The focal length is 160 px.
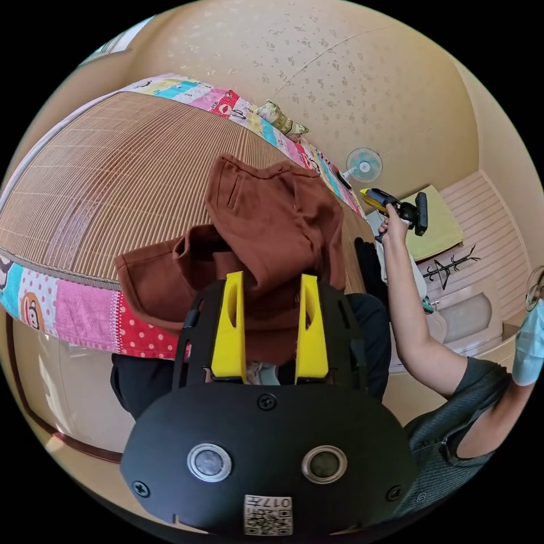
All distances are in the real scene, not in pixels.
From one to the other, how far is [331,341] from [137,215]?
35.1 cm

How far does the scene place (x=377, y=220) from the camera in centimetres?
217.0

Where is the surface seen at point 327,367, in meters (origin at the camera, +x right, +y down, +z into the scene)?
(0.023, 0.040, 0.063)

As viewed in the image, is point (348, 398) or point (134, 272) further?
point (134, 272)

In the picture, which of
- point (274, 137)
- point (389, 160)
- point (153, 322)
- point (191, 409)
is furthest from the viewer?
point (389, 160)

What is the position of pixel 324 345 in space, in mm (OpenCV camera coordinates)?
(24, 33, 71)

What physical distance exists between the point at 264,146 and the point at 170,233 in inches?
28.23

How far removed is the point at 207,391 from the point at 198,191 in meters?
0.399

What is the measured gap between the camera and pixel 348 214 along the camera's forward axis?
1.086 m

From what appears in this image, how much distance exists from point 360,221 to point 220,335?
1.495 metres

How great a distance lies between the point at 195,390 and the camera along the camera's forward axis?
46 mm

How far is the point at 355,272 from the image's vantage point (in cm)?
74.9

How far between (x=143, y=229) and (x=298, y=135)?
4.773 ft

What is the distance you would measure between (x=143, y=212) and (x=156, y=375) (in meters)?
0.287

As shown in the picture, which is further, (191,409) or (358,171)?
(358,171)

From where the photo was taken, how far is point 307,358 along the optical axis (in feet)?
0.219

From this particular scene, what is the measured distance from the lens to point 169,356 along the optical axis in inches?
8.00

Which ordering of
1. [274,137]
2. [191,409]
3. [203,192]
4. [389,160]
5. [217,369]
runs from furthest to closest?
1. [389,160]
2. [274,137]
3. [203,192]
4. [217,369]
5. [191,409]

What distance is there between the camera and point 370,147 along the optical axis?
49.47 inches

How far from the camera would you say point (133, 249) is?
0.657 ft

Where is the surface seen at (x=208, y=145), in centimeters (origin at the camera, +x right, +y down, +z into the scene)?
(-22.4, -43.9, 40.1)

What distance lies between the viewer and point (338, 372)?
60 millimetres
